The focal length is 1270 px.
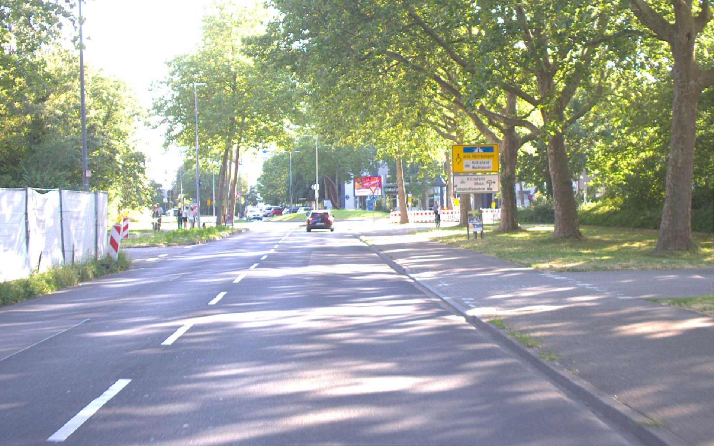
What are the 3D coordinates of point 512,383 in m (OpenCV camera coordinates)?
(1.52, 1.57, 12.26)

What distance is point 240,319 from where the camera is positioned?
1930 cm

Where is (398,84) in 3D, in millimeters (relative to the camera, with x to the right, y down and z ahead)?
(1829, -5584, 53550)

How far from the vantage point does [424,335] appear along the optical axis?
16.9 m

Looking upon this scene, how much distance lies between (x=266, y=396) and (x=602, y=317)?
8284 mm

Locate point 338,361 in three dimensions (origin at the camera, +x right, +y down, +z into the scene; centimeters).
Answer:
(-17, 156, 1390)

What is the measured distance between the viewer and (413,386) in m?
12.0

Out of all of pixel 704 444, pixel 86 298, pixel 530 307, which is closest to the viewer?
pixel 704 444

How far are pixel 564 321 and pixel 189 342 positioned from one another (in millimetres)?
5343

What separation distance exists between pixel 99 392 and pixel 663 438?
215 inches

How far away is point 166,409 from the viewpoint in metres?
10.7

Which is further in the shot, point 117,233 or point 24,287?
point 117,233

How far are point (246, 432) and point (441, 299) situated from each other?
14640 millimetres

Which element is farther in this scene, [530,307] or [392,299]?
[392,299]

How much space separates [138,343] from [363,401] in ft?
19.1

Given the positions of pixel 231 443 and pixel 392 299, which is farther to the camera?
pixel 392 299

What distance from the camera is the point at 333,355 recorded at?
47.7 ft

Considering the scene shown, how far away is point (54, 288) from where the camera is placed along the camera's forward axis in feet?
81.2

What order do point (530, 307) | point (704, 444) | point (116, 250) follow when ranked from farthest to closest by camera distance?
point (116, 250), point (530, 307), point (704, 444)

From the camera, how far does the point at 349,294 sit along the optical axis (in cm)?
2454

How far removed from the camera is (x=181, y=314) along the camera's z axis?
20414mm

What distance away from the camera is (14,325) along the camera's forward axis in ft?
63.6

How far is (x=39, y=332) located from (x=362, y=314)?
4934 millimetres
